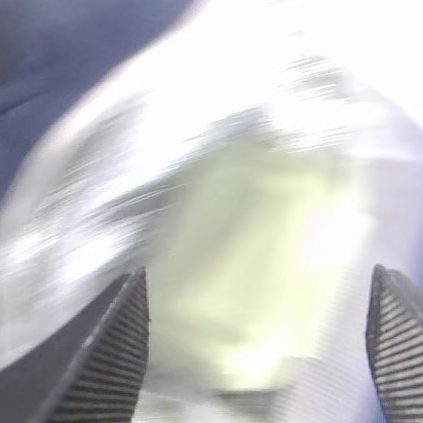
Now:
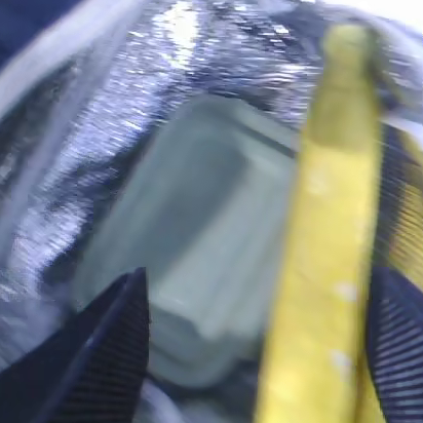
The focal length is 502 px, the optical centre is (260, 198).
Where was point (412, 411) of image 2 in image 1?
on the gripper
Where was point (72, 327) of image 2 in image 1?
on the gripper
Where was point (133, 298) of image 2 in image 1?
on the gripper
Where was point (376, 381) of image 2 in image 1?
on the gripper
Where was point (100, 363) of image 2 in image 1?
on the gripper
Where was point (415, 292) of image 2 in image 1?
on the gripper
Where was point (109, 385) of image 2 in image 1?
on the gripper
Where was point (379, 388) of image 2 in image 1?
on the gripper
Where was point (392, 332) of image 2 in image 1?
on the gripper
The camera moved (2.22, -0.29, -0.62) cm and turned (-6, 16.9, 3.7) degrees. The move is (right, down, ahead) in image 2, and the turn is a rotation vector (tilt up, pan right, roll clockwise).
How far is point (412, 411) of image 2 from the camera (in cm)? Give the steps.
Same point in image 1: it moves with the camera, so can't triangulate
Depth: about 9.3 cm
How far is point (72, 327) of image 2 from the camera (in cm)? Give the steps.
Same point in image 1: it moves with the camera, so can't triangulate
Depth: about 9.1 cm
